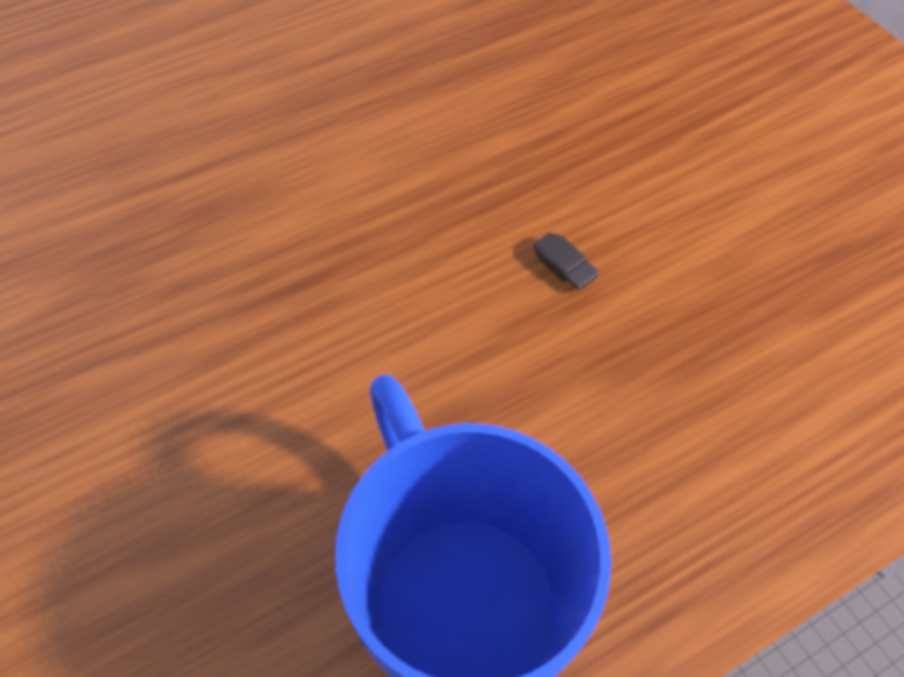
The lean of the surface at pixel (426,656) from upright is 90°.
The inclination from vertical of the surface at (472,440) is 3°.
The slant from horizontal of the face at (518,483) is 86°.
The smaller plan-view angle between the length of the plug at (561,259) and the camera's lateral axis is 51°.
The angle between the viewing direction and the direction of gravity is 31°.
